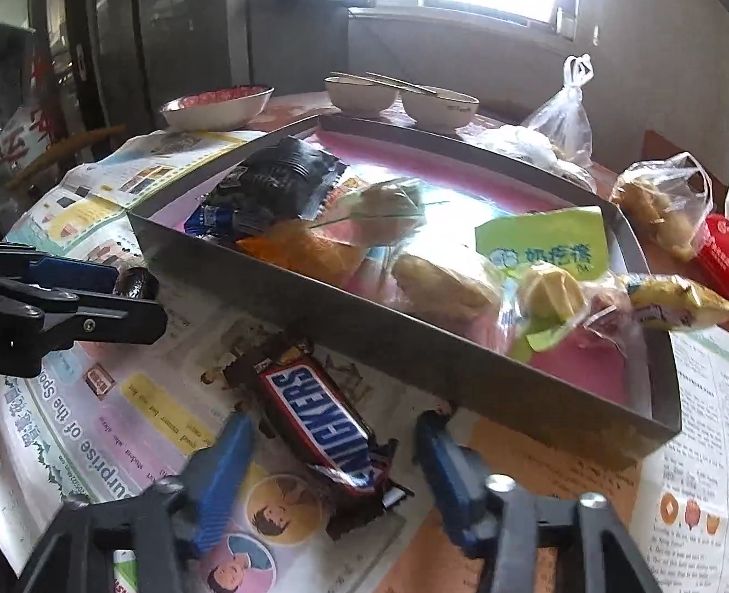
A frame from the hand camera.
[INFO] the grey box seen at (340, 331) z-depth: 5.3 inches
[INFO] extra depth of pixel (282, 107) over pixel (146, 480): 16.7 inches
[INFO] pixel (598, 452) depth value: 4.3 inches
